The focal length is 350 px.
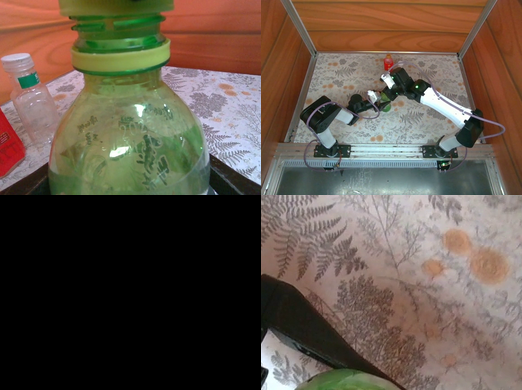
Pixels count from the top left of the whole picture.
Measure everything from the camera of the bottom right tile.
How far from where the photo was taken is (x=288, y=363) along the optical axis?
309 mm

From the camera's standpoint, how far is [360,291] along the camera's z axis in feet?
1.120

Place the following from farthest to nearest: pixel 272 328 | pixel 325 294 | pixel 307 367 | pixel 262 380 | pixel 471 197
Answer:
pixel 471 197 → pixel 325 294 → pixel 307 367 → pixel 262 380 → pixel 272 328

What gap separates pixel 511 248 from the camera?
14.80 inches

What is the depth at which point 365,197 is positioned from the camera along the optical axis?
0.381 m

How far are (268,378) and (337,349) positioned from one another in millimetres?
182

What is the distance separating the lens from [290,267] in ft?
1.124

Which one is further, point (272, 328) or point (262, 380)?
point (262, 380)

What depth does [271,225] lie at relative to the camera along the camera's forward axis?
358 mm

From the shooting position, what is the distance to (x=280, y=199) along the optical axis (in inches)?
14.57

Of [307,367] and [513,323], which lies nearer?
[307,367]

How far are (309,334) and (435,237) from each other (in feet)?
0.818

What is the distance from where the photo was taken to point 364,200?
1.244 ft

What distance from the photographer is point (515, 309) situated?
0.352 metres

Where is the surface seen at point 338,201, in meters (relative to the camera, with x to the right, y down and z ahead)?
(-0.057, -0.097, 0.376)

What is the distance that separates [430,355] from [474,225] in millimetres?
147

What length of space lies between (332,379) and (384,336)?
203mm

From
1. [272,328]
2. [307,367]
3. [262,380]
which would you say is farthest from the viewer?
[307,367]

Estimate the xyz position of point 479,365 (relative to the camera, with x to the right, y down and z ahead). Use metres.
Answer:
(0.079, 0.067, 0.328)

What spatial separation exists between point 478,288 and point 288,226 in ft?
0.663

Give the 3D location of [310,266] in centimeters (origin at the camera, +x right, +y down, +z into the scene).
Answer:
(-8.1, -2.7, 34.6)

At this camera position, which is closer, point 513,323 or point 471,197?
point 513,323

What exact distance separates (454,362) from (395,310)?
7.2 centimetres
